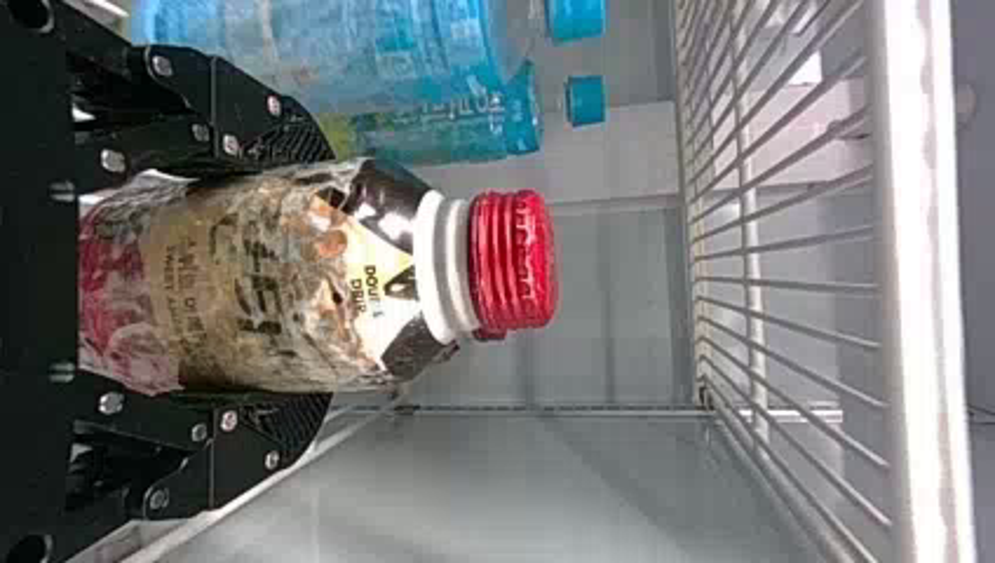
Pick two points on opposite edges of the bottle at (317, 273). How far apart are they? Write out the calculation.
Physical span ≈ 5.8 cm
Endpoints: (317, 165), (319, 390)
Span in pixels = √((319 − 317)² + (390 − 165)²) = 225 px
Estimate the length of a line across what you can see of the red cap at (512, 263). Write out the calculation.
Physical span ≈ 3.2 cm
Endpoints: (508, 196), (517, 330)
Span in pixels = √((517 − 508)² + (330 − 196)²) = 134 px
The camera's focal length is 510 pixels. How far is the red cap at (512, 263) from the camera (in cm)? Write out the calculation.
Depth = focal length × physical span ÷ span in pixels = 510 × 3.2 ÷ 134 = 12.2 cm
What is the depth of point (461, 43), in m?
0.198
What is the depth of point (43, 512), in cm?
7.4
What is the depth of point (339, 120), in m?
0.338
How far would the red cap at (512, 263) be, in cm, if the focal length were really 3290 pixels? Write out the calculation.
Depth = focal length × physical span ÷ span in pixels = 3290 × 3.2 ÷ 134 = 78.6 cm
